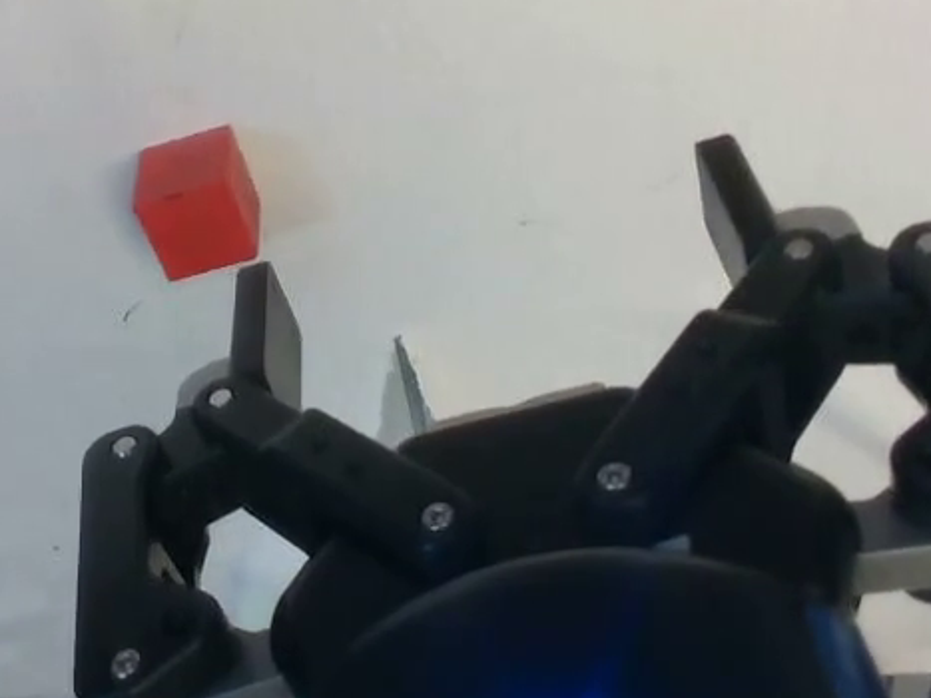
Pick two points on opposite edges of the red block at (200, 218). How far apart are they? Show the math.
Actual span ≈ 6.9 cm
Edges: (177, 137), (216, 270)
Span in the image = √((216 - 177)² + (270 - 137)²) = 139 px
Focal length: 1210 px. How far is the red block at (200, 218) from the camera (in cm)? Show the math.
Depth = focal length · actual span / span in the image = 1210 · 6.9 / 139 = 60.1 cm
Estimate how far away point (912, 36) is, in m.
0.593
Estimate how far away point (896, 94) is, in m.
0.614
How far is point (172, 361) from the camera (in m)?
0.715
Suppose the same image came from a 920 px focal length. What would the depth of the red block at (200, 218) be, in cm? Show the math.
Depth = focal length · actual span / span in the image = 920 · 6.9 / 139 = 45.7 cm
